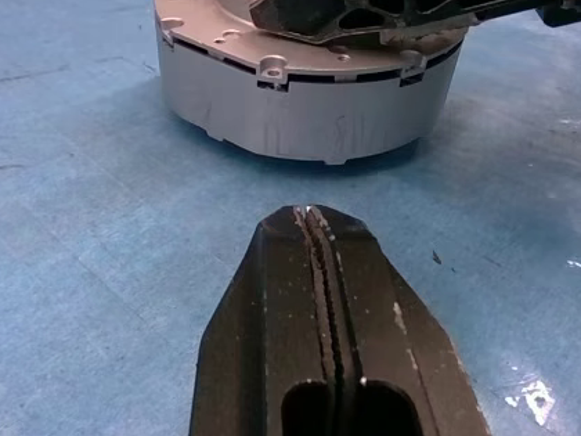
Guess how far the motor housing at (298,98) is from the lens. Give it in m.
0.140 metres.

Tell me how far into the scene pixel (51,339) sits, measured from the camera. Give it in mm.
110 millimetres.

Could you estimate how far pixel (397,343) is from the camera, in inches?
2.6 inches.

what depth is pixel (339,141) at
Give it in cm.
14.9 centimetres.

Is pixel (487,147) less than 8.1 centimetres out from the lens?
No.

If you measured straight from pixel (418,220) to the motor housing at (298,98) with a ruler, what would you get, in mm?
46 millimetres.

